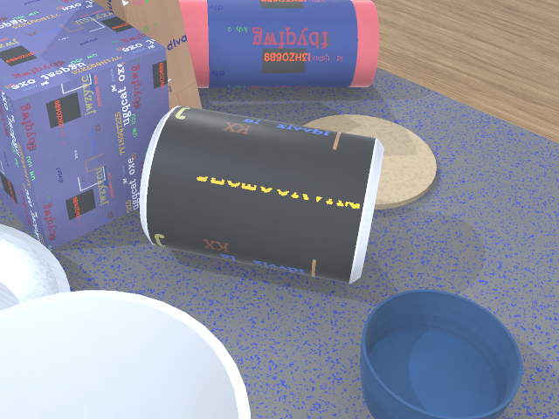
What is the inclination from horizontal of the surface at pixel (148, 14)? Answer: 90°
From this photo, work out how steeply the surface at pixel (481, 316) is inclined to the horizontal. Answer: 87°
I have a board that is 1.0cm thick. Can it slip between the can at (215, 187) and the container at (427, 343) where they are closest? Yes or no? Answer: Yes
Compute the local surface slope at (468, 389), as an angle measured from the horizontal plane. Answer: 0°
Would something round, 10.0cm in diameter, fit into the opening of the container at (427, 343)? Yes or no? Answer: No
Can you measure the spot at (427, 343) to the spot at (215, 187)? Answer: 12.3cm
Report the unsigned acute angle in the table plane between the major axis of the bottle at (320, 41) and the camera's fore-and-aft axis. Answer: 81°
